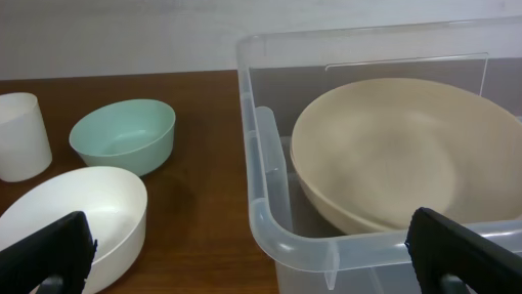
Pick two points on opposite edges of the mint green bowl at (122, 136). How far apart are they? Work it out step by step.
Physical size ≈ 11.6 cm
Edges: (71, 132), (172, 139)
Size in pixels = √((172 − 71)² + (139 − 132)²) = 101 px
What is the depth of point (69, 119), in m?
0.500
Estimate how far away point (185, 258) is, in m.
0.282
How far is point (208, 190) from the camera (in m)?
0.353
